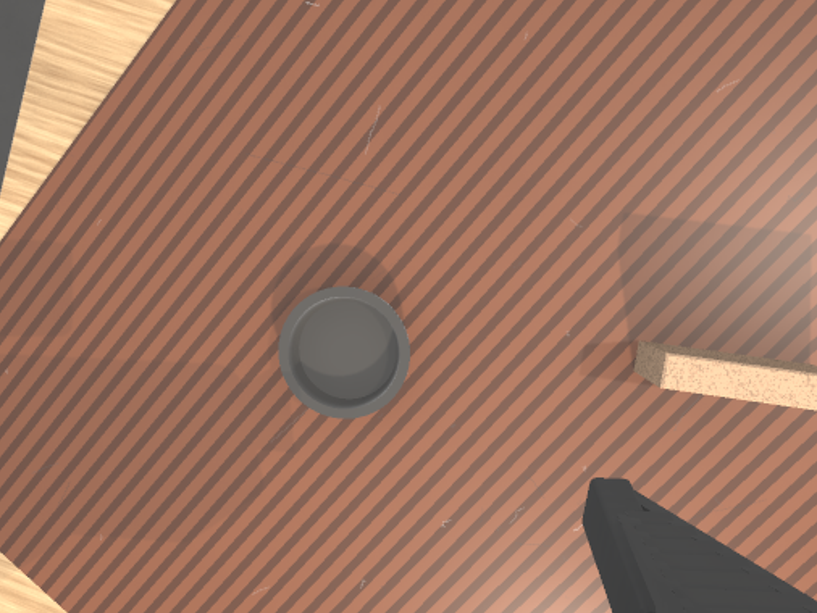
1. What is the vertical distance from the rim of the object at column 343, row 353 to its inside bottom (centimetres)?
roughly 0.9 cm
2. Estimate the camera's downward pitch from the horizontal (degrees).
roughly 83°
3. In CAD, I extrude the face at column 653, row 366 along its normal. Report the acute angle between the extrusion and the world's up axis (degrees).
roughly 90°
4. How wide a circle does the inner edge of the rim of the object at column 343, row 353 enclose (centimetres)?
roughly 4.5 cm
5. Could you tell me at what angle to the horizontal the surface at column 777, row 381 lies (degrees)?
roughly 0°
